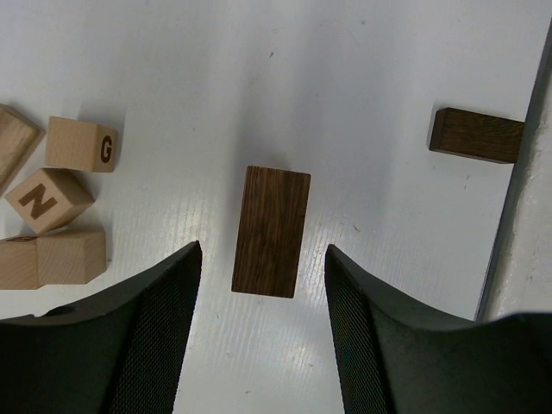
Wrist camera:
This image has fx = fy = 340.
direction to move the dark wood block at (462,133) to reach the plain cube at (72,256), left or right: left
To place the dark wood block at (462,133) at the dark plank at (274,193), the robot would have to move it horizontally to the left in the image.
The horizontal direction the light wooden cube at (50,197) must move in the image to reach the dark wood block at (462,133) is right.
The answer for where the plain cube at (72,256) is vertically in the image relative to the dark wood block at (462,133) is down.
